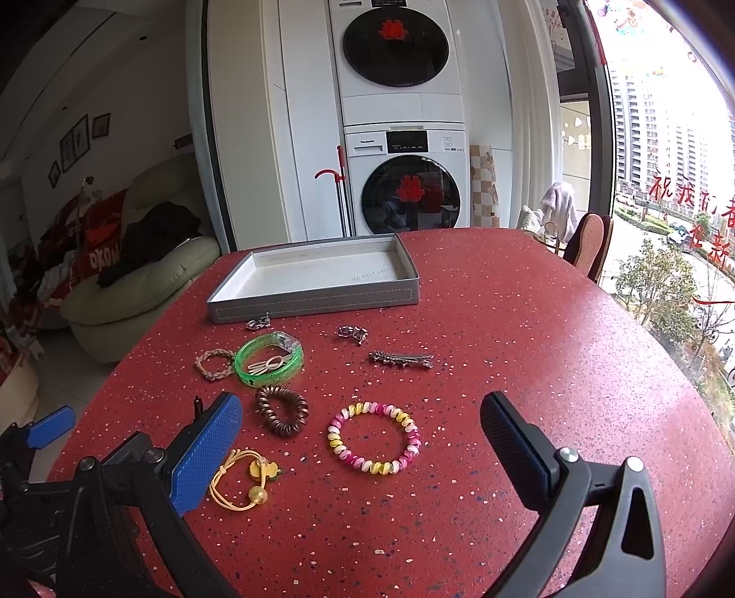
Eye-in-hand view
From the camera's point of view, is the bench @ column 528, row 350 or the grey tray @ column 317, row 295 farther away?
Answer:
The grey tray lies farther out.
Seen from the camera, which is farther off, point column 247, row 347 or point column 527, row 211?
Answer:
That's point column 527, row 211.
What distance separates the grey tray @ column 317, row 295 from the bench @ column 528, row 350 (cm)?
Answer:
Around 25.7 centimetres.
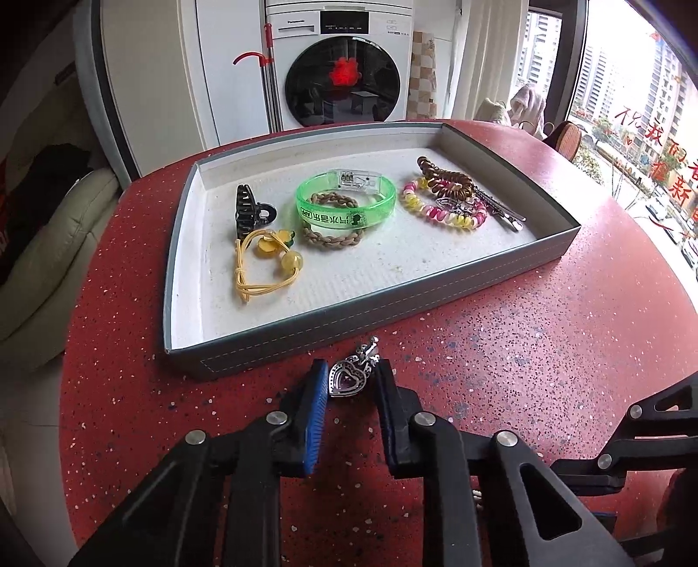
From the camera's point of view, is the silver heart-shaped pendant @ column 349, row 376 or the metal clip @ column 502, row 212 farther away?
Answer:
The metal clip lies farther out.
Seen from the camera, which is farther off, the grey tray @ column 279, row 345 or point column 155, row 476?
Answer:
That's the grey tray @ column 279, row 345.
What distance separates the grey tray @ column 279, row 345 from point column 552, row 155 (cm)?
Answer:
Around 55.2 centimetres.
